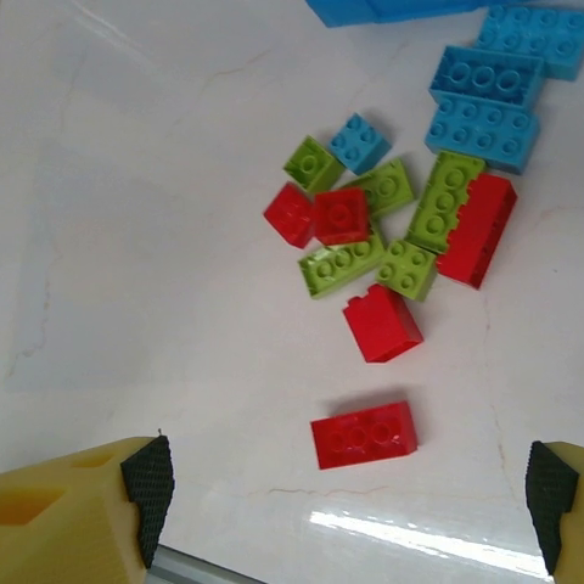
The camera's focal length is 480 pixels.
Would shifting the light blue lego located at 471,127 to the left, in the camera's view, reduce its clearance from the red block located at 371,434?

Yes.

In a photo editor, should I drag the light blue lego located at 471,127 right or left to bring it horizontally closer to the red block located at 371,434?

Left.

